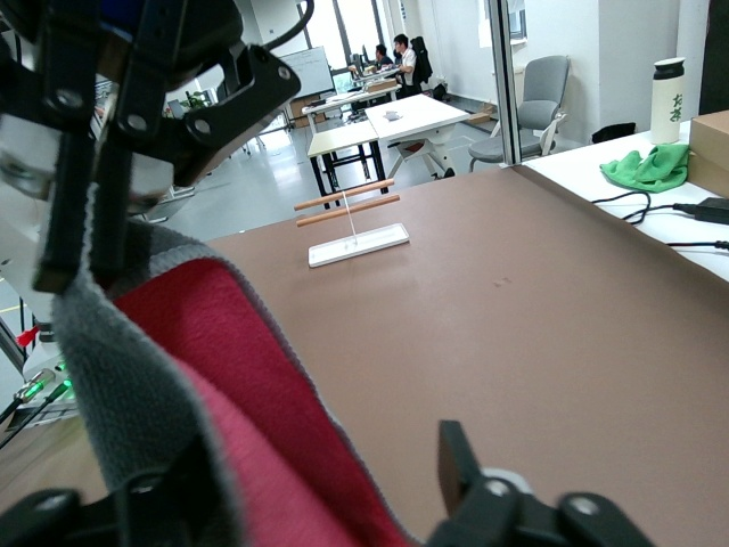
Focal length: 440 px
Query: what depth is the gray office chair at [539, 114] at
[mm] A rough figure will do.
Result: 2768 mm.
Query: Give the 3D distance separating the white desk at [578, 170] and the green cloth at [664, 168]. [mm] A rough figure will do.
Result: 239 mm.
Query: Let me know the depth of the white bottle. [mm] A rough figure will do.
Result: 1124 mm.
